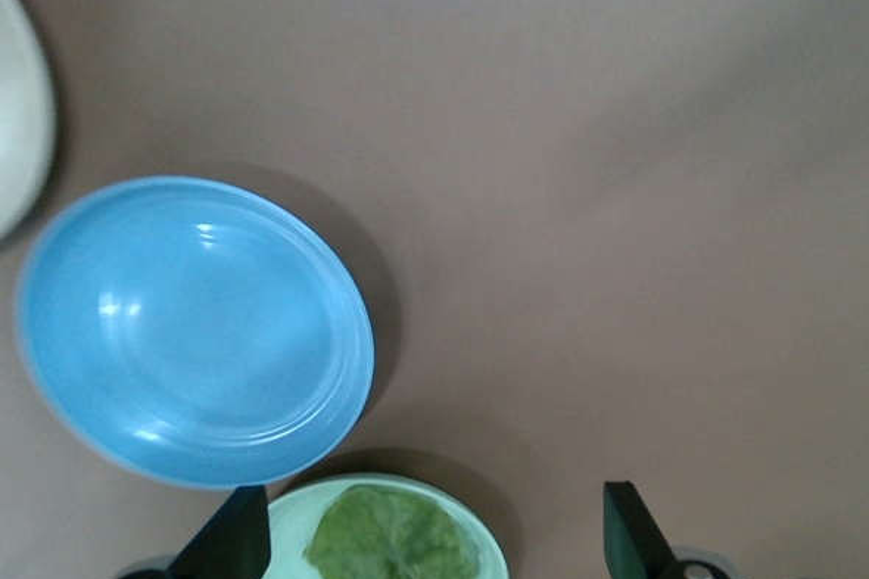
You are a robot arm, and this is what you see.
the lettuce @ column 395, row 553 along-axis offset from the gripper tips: 20.9 cm
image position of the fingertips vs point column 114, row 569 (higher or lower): higher
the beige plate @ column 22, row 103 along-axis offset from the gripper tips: 14.4 cm
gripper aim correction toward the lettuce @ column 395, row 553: left 4.2 cm, down 15.1 cm
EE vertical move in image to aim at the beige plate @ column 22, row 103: up
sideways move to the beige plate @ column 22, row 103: left 21.9 cm
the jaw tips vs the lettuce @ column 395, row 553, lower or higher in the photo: higher
